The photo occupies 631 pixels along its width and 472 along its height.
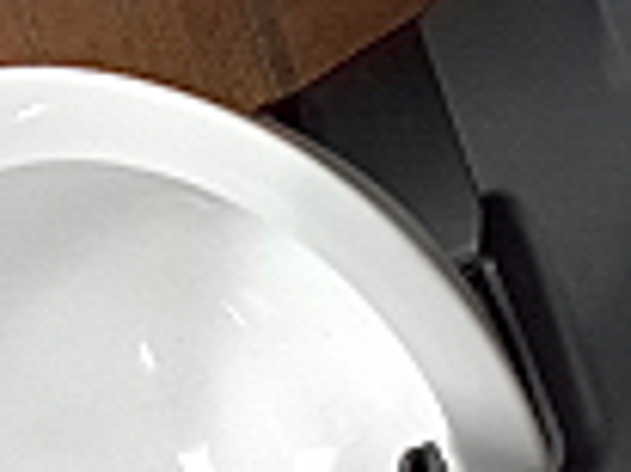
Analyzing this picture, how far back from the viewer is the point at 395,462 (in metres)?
0.152

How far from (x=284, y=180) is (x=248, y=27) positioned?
2.851 feet

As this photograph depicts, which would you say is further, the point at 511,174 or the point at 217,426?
the point at 511,174

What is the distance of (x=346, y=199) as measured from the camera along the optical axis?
117 mm

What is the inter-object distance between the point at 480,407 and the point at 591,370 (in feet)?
1.056

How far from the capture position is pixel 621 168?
1.241ft

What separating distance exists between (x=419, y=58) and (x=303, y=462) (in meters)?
0.430

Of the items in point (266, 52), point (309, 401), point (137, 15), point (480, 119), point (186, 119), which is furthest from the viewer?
point (137, 15)

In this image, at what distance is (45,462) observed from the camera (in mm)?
172

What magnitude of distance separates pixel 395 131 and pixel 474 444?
1.421ft

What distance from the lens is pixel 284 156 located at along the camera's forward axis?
0.117 metres

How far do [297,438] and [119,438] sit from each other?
0.053 metres

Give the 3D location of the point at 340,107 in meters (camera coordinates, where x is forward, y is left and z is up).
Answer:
(0.582, -0.027, 0.136)

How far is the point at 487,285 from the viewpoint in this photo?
1.324 ft

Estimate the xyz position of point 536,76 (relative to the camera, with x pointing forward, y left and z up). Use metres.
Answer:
(0.409, -0.170, 0.124)

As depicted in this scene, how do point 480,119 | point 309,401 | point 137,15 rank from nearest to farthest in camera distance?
point 309,401 → point 480,119 → point 137,15

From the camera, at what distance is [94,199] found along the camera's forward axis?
15.4cm

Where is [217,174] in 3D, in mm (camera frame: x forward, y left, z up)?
(122, 21, 13)

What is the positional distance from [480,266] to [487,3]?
21.2 centimetres

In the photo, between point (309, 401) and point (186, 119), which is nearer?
point (186, 119)

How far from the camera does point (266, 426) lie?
0.544ft

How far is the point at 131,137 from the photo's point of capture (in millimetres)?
127

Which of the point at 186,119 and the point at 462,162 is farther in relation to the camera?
the point at 462,162
